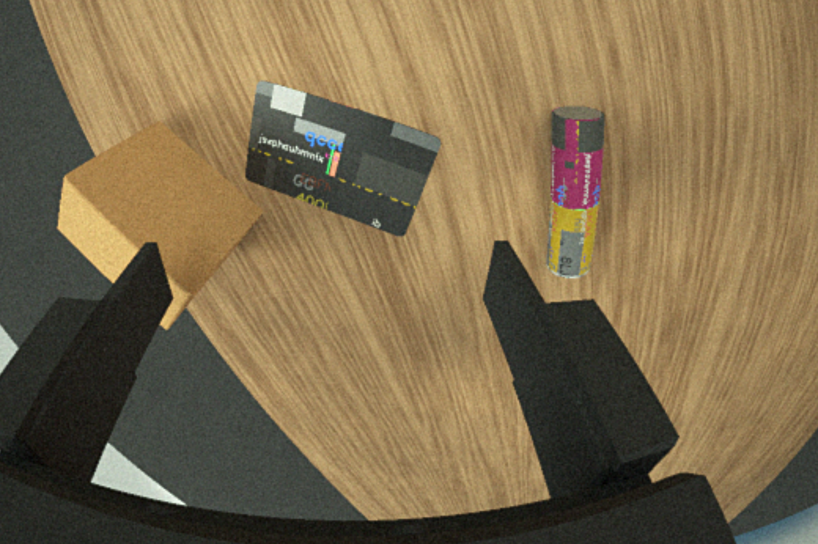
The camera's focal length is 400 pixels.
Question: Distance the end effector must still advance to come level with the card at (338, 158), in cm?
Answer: ~7.4 cm

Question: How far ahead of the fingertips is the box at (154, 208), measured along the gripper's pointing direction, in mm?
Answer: ~49 mm

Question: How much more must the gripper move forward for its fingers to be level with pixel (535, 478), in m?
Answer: ~0.046 m

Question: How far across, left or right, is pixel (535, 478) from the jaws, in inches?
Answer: 7.0 in to the right

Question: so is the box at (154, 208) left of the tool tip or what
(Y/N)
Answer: Y

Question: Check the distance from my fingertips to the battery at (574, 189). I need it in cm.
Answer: ~9.8 cm

